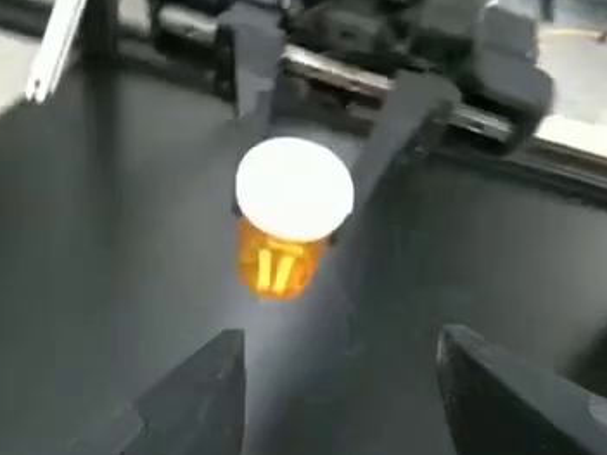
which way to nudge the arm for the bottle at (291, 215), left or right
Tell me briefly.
The answer is left.

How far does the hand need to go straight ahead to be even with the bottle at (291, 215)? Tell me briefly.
Around 10.9 cm to go.

